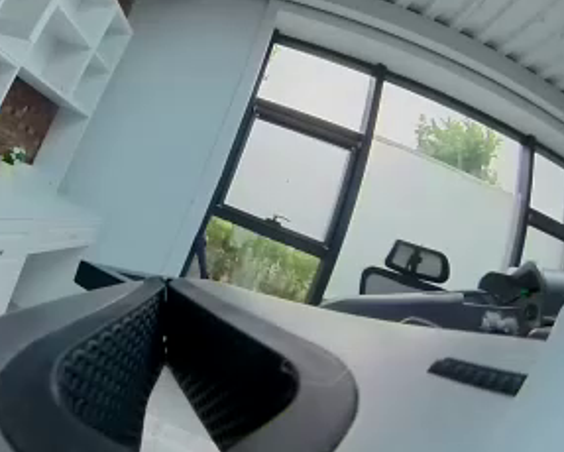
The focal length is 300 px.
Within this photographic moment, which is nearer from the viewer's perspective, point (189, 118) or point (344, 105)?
point (189, 118)

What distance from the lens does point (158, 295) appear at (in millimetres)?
101

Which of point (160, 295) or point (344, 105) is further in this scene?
point (344, 105)

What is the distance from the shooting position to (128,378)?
0.09m

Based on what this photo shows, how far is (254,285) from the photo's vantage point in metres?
2.36

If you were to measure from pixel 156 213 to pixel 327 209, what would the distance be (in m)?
1.30

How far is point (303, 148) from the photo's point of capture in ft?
7.83

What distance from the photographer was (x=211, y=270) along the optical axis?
227.6cm

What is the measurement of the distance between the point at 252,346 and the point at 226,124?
79.59 inches

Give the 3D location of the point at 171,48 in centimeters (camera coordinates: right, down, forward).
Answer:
(-74.1, -130.5, 182.7)

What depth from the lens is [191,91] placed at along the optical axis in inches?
73.83

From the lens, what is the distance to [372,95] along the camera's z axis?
2468 millimetres

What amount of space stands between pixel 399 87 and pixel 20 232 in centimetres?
292.7

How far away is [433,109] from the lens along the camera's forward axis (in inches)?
103.65

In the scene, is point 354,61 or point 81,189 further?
point 354,61

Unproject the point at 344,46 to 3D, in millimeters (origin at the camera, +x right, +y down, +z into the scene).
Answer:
(622, -1440, 2318)

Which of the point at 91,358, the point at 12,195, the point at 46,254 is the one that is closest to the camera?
the point at 91,358

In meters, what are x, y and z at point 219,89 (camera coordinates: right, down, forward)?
(-0.397, -0.950, 1.924)

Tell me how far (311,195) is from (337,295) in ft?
2.55

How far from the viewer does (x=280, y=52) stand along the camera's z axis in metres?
2.34

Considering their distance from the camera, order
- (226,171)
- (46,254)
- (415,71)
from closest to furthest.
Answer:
1. (46,254)
2. (226,171)
3. (415,71)

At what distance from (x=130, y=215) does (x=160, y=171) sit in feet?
1.17

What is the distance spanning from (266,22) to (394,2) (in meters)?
1.08
